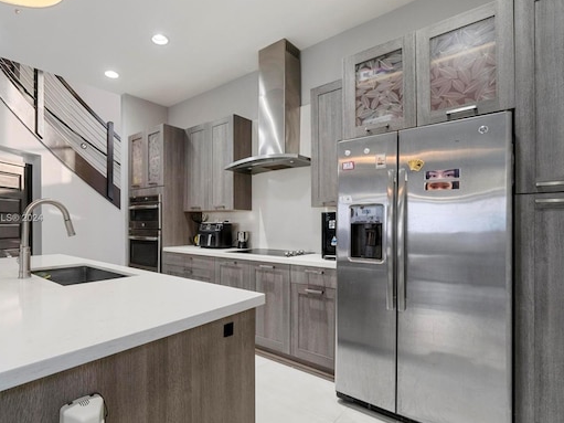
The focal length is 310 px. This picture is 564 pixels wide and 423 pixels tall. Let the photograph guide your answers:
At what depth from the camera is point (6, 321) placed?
84 cm

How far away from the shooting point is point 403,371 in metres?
1.98

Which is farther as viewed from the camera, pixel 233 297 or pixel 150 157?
pixel 150 157

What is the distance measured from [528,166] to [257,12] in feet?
7.58

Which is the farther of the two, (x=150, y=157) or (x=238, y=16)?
(x=150, y=157)

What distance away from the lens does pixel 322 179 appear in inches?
111

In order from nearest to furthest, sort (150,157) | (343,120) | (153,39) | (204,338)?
(204,338), (343,120), (153,39), (150,157)

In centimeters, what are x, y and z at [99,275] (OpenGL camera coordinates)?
(-117, -41, -190)

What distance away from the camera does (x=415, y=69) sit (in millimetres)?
2117

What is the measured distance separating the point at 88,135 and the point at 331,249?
14.9 feet

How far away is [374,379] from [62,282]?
2.09 meters

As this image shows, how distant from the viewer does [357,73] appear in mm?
2367

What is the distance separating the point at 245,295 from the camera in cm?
123

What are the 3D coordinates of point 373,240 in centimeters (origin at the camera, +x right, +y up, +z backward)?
(60, -19, -215)

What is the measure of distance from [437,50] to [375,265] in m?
1.39

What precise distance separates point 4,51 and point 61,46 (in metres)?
0.64

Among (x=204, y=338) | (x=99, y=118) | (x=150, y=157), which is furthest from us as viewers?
(x=99, y=118)

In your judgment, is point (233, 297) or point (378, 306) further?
point (378, 306)

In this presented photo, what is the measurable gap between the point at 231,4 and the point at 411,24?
4.91ft

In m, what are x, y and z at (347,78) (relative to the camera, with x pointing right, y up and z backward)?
(0.47, 0.98, -2.41)

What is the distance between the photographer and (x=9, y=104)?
151 inches

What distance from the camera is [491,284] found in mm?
1763

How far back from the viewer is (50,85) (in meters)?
4.39
